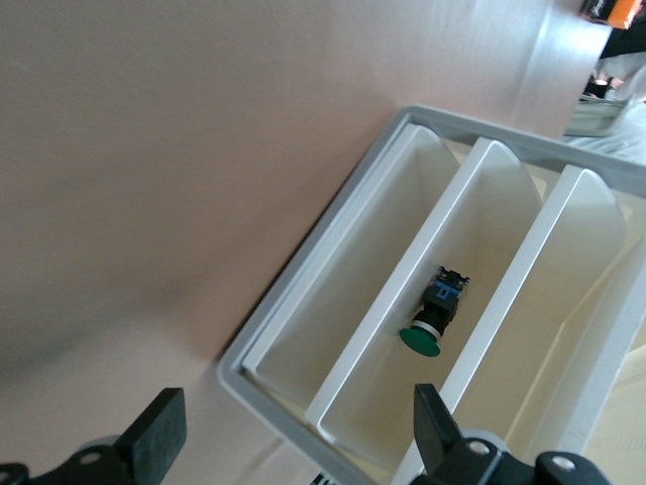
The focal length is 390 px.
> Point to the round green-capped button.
[436, 309]
